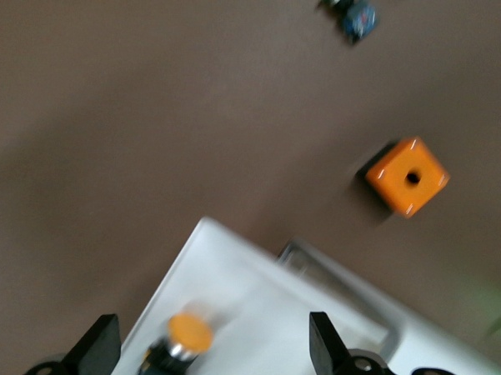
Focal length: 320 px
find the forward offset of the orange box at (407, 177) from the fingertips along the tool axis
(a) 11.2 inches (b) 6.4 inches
a
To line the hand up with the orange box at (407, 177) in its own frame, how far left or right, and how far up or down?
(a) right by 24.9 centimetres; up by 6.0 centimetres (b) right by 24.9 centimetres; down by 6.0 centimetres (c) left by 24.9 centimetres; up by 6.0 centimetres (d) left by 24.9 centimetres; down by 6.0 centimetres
a
